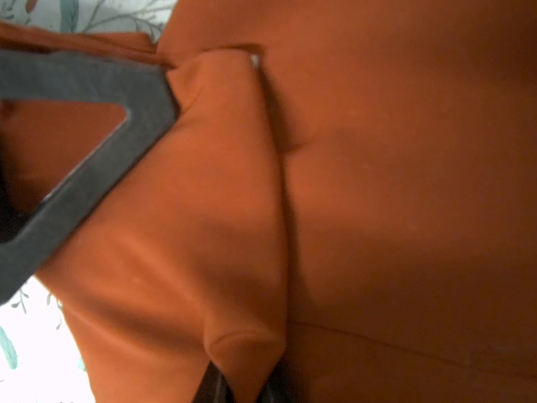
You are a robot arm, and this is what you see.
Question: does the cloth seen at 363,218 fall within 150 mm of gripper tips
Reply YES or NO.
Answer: YES

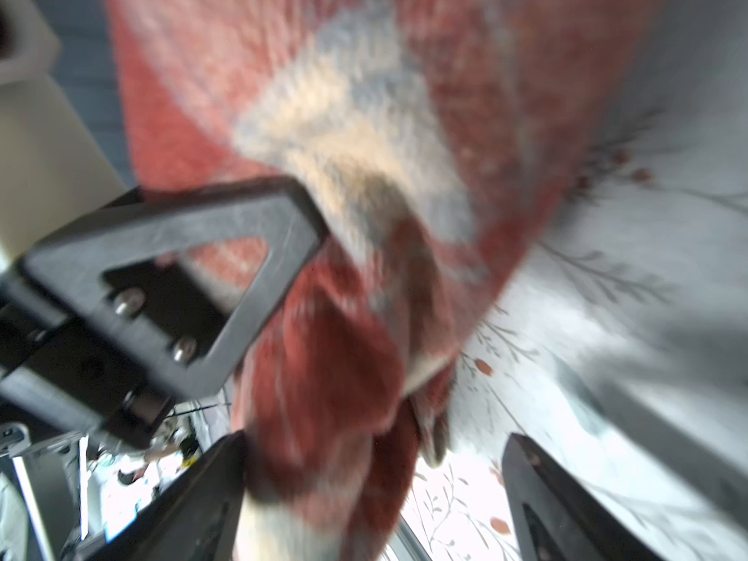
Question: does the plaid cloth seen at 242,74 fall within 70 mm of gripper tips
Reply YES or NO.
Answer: NO

